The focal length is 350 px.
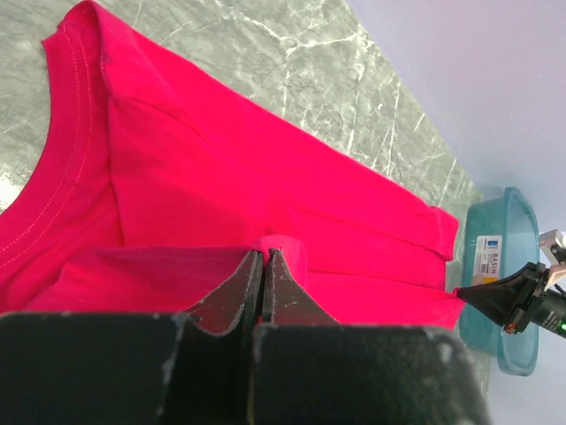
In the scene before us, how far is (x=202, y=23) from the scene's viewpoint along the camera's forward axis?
1.104ft

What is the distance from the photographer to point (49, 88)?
0.248m

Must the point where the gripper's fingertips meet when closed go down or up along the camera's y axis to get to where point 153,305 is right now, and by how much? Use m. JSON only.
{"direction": "down", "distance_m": 0.044}

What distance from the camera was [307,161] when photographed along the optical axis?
412 millimetres

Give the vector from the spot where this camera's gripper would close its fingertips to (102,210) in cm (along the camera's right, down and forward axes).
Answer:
(-13.1, -2.1, 11.3)

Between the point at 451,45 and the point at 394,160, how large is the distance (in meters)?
0.185

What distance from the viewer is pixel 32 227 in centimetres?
23.1

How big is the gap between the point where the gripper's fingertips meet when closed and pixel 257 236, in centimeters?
20.7

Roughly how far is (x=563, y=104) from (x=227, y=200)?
21.69 inches

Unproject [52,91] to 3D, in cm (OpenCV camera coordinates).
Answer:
(-16.6, -8.9, 24.8)

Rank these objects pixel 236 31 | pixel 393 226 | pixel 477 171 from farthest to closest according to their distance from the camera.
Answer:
pixel 477 171 → pixel 393 226 → pixel 236 31

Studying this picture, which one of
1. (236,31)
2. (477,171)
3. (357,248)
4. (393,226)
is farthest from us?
(477,171)

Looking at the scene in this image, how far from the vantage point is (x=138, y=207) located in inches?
10.92

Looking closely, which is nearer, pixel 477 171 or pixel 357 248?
pixel 357 248

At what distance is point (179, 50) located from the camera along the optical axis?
1.044 feet

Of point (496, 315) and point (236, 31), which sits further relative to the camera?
point (496, 315)

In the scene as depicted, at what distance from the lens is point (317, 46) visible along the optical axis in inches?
17.64

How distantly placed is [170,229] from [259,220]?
0.314 ft

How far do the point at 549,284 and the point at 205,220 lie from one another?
1.582 feet

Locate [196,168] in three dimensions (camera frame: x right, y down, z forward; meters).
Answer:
(-0.077, -0.042, 0.313)

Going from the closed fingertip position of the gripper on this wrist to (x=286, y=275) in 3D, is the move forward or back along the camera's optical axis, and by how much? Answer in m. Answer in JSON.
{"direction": "back", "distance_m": 0.039}

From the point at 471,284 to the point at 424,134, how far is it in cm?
31.0

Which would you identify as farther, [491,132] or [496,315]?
[491,132]

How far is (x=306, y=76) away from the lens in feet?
1.416

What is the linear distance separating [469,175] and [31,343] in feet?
2.828

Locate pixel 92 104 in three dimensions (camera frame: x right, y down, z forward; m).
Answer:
(-0.143, -0.083, 0.259)

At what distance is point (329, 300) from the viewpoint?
0.430 metres
